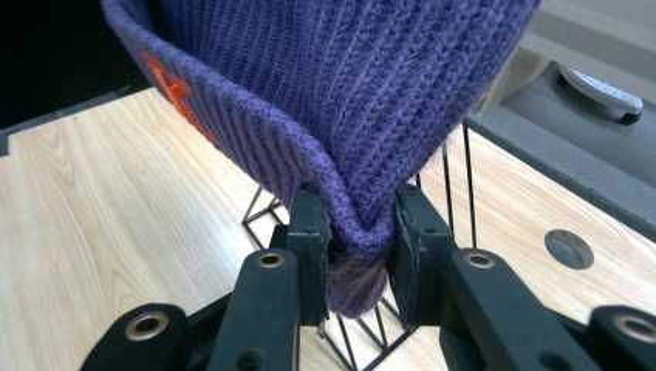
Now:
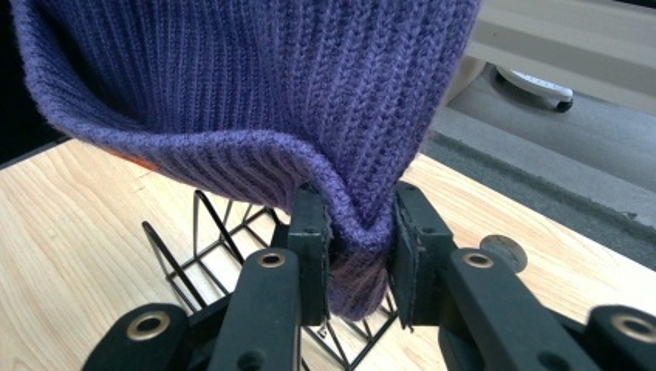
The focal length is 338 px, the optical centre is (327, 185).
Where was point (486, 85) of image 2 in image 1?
[546, 87]
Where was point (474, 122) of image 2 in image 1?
[527, 124]
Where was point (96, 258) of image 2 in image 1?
[179, 196]
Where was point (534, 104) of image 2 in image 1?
[596, 113]
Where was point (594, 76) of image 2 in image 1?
out of view
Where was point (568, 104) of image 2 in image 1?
[635, 117]
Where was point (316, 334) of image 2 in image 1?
hidden
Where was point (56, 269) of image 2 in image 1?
[144, 200]
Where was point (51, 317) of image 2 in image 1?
[142, 241]
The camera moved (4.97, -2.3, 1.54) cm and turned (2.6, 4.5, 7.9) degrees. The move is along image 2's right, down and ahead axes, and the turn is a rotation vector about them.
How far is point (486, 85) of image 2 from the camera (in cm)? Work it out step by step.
Same point in image 1: (546, 87)
Lens distortion: small
Without the rotation = (546, 87) rotated by (-2.6, -4.5, -7.9) degrees = (494, 82)
Disparity in x = 494 - 486 = 8 px, too small to triangulate
Estimated depth ≈ 171.5 cm
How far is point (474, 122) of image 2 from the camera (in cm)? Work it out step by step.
Same point in image 1: (527, 124)
Lens distortion: small
Without the rotation = (527, 124) rotated by (-2.6, -4.5, -7.9) degrees = (483, 118)
Disparity in x = 483 - 474 = 9 px, too small to triangulate
Estimated depth ≈ 150.3 cm
